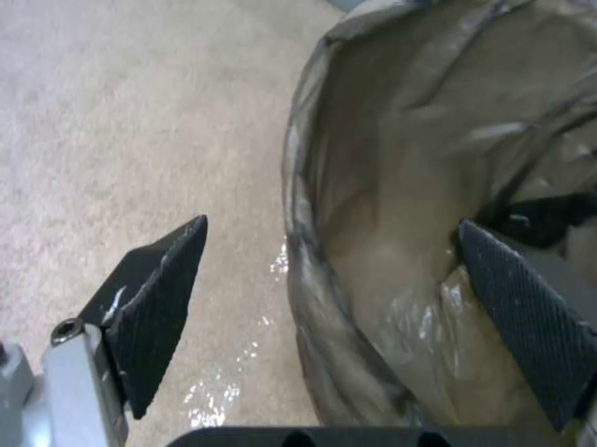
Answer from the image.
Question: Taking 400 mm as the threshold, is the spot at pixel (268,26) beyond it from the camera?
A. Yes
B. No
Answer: A.

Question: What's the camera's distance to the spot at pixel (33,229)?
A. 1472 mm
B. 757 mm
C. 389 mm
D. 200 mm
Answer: C.

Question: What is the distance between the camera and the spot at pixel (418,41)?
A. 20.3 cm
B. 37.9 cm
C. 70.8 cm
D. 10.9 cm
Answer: A.

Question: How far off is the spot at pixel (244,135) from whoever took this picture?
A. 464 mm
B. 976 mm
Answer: A.

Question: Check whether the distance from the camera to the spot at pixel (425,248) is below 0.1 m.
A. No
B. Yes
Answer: A.

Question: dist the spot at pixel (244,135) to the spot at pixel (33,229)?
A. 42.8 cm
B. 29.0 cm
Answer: B.

